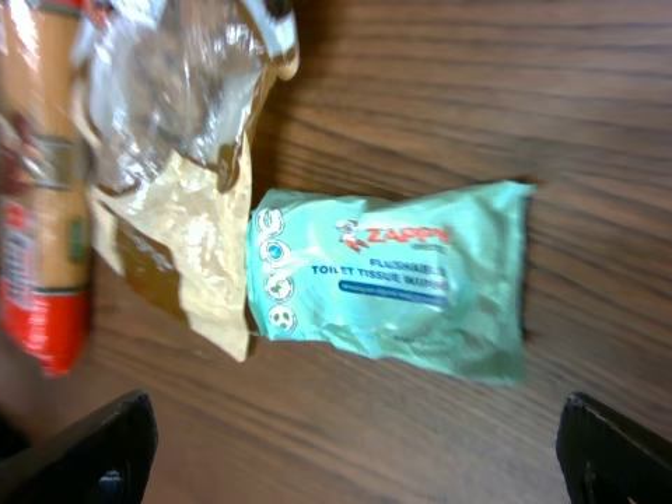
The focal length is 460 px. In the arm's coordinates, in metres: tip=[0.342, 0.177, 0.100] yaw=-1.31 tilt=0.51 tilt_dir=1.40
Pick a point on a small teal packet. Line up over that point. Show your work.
Small teal packet: pixel (388, 279)
Spot straight below the gripper: (462, 297)
Error right in the picture ≈ -0.029 m
Error up in the picture ≈ 0.003 m
Picture right, in the arm's axes = (cos(yaw), sin(yaw)) = (cos(-1.31), sin(-1.31)) = (0.258, -0.966)
Picture up, in the arm's axes = (-sin(yaw), cos(yaw)) = (0.966, 0.258)
Move = error right × picture right + error up × picture up = -0.029 × (0.258, -0.966) + 0.003 × (0.966, 0.258) = (-0.005, 0.029) m
Goal = tip + move = (0.342, 0.177) + (-0.005, 0.029) = (0.337, 0.206) m
Length of the move = √((-0.005)² + 0.029²) = 0.029 m
Already lined up (within 0.02 m)? 0.029 ≥ 0.02, so no
